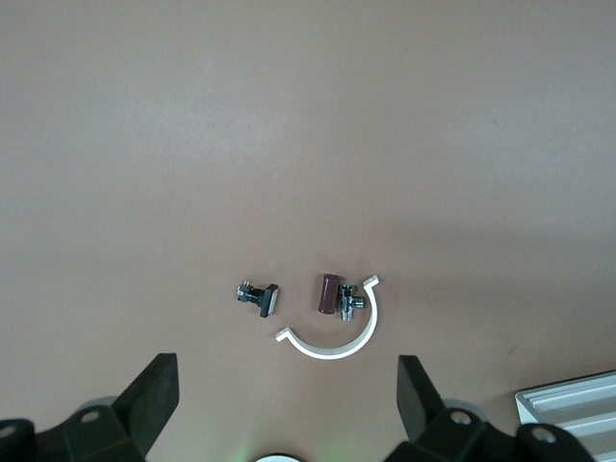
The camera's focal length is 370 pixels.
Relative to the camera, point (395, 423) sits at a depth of 0.67m.
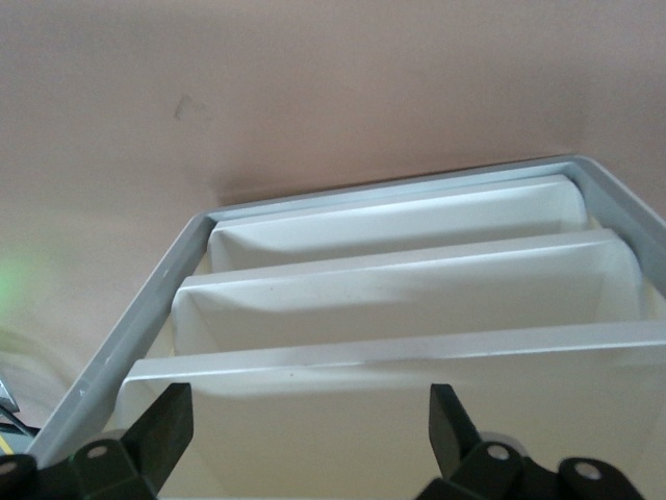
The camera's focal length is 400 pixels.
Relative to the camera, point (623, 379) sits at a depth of 0.17m.
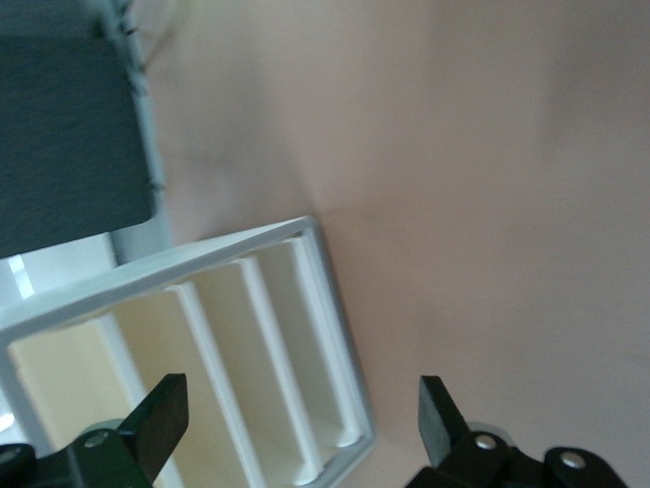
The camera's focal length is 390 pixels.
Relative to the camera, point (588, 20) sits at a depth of 0.21m.
